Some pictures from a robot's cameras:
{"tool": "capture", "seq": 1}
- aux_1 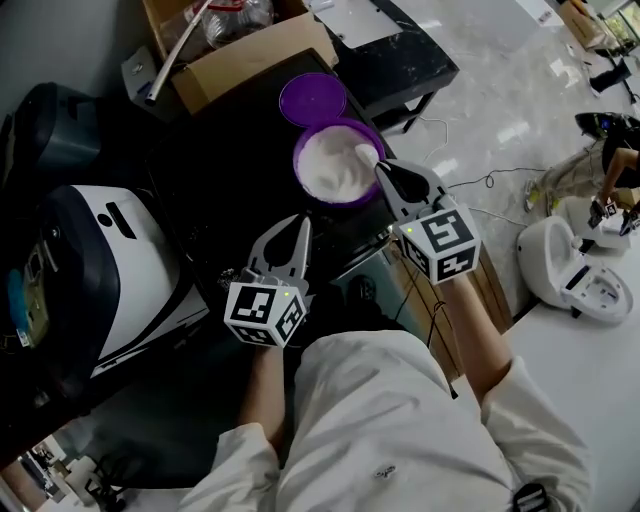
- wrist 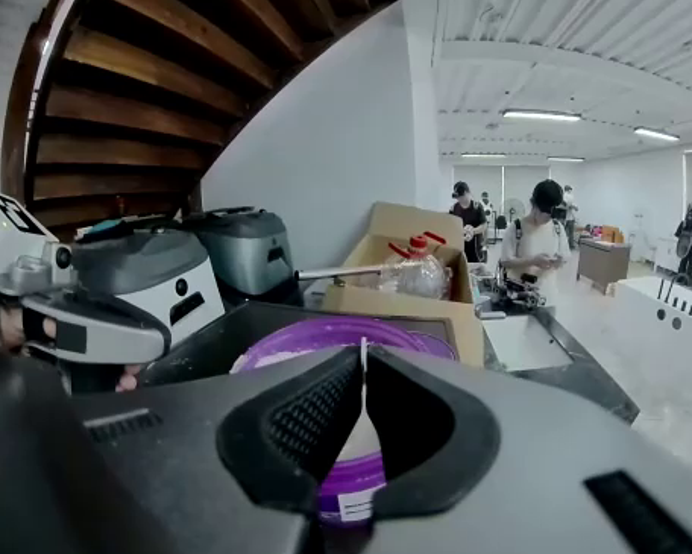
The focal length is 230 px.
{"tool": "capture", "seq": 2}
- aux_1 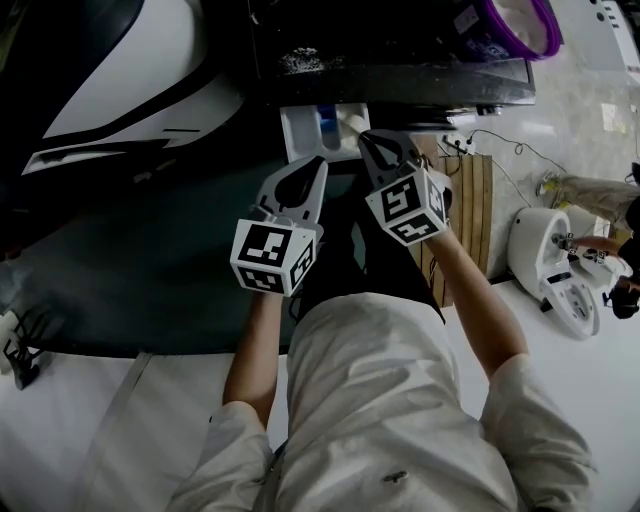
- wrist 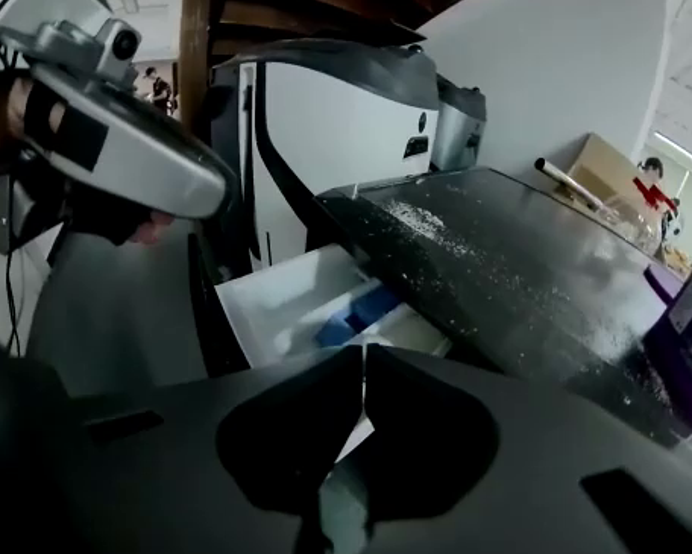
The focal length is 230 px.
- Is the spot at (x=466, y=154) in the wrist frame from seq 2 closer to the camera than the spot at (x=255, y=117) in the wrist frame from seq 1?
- Yes.
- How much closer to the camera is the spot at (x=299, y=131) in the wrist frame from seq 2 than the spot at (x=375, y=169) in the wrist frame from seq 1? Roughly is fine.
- 91 cm.
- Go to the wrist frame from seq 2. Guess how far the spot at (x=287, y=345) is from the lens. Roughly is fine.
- 19 cm.
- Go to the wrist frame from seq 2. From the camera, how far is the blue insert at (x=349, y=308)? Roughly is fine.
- 21 cm.
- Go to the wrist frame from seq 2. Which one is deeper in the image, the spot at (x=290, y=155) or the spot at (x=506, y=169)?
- The spot at (x=506, y=169).
